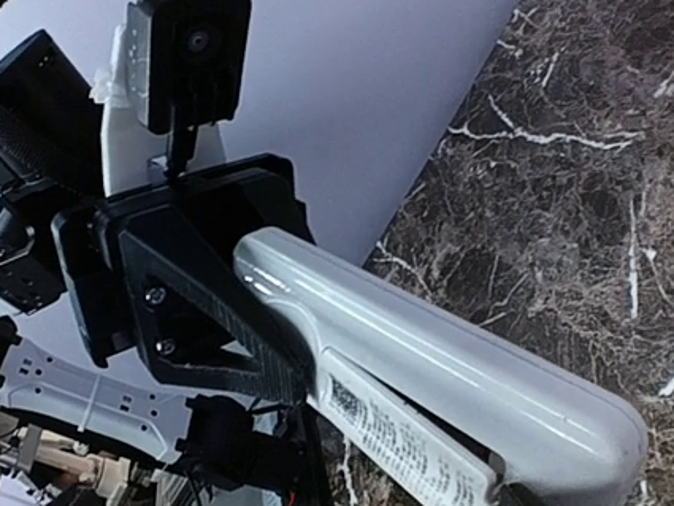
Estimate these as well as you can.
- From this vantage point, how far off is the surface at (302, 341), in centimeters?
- 14.5cm
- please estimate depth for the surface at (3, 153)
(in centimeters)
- 22.1cm
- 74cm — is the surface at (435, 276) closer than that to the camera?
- Yes
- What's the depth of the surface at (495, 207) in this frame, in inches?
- 18.8in
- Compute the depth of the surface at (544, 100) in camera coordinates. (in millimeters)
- 464mm
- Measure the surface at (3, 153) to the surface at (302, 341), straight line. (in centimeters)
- 18.1cm
